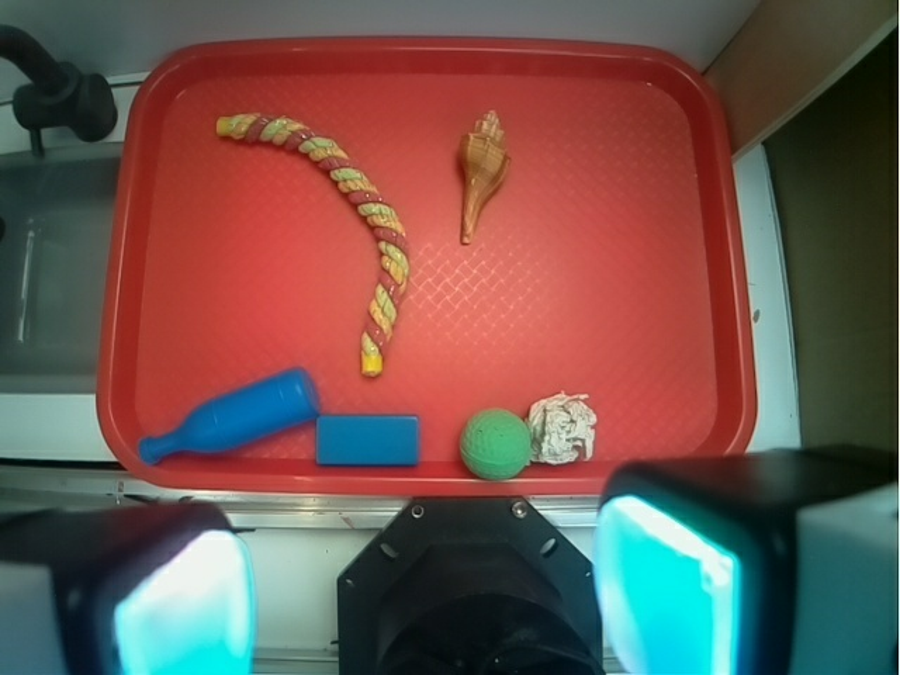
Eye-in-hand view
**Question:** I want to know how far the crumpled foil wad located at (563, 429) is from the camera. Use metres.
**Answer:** approximately 0.281 m

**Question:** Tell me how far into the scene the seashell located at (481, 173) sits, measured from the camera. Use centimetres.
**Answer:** approximately 30.4 cm

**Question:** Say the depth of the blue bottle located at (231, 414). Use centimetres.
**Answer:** approximately 26.4 cm

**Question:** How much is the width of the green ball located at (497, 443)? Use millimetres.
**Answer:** approximately 42 mm

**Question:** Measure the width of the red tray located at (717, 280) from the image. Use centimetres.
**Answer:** approximately 41.6 cm

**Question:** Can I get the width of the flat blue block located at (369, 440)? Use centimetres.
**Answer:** approximately 3.0 cm

